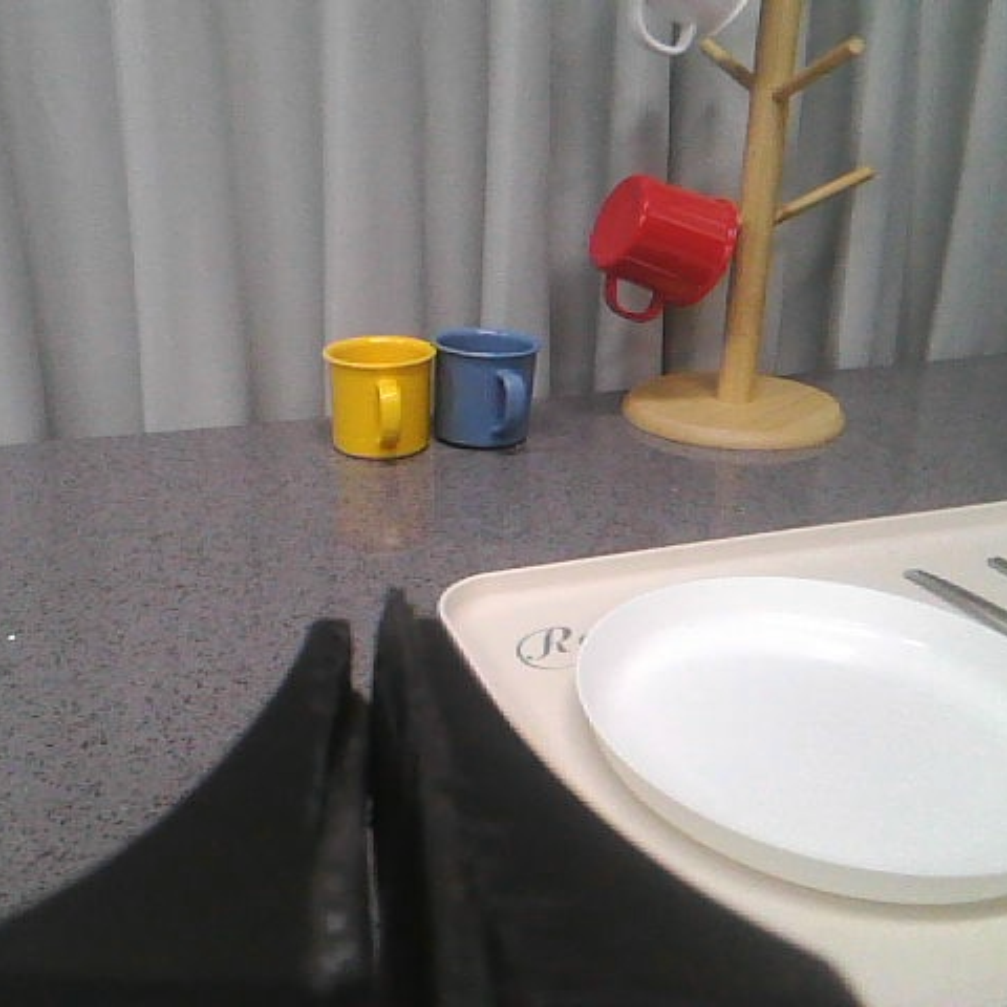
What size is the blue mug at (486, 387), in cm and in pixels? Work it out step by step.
True size ≈ 6.7 cm
Endpoints: (437, 387), (531, 387)
Size in the image = 531 - 437 = 94 px
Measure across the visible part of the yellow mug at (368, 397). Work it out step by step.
True size ≈ 6.7 cm
Endpoints: (332, 397), (431, 397)
Size in the image = 431 - 332 = 99 px
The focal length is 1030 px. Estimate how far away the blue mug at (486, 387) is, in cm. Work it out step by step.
Depth = focal length * true size / size in the image = 1030 * 6.7 / 94 = 73.4 cm
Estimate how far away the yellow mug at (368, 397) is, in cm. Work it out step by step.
Depth = focal length * true size / size in the image = 1030 * 6.7 / 99 = 69.7 cm
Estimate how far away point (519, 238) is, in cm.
76.4
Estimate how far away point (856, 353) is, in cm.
87.2
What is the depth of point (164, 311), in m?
0.730
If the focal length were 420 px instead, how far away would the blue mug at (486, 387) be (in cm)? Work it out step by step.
Depth = focal length * true size / size in the image = 420 * 6.7 / 94 = 29.9 cm
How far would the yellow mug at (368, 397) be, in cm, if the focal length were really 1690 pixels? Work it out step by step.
Depth = focal length * true size / size in the image = 1690 * 6.7 / 99 = 114.4 cm
